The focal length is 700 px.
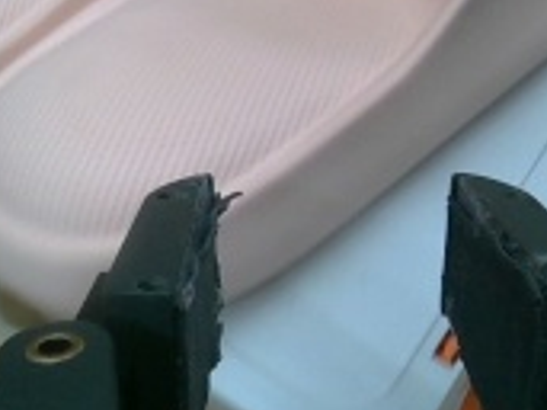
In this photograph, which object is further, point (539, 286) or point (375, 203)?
point (375, 203)

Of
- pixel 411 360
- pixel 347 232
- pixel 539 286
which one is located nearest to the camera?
pixel 539 286

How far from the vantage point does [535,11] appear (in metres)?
0.168

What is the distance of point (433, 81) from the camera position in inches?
6.12

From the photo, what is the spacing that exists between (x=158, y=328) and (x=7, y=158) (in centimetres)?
11.8

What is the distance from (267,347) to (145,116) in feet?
0.218

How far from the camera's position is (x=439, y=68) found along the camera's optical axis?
6.08 inches

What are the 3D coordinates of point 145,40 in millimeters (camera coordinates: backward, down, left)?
(-190, -45, 35)

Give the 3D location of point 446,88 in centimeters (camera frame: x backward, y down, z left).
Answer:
(-15.9, -2.7, -4.0)

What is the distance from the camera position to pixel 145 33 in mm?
191

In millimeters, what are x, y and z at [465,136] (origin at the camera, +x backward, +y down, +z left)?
(-175, -17, -48)

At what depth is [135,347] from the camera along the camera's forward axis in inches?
2.88

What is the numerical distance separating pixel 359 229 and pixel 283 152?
29mm

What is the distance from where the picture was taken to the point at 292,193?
14.9 cm

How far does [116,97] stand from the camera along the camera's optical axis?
179 millimetres

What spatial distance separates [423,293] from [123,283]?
9.1 cm

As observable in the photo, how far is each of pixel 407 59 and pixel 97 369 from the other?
10.6cm

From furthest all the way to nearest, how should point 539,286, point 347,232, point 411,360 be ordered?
point 347,232 > point 411,360 > point 539,286

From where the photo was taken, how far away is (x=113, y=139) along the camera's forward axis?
0.173 meters

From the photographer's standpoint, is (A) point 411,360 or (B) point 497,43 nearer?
(A) point 411,360

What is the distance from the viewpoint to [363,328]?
0.147 metres

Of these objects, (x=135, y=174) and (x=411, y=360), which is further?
(x=135, y=174)

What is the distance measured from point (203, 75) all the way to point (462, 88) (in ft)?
0.215
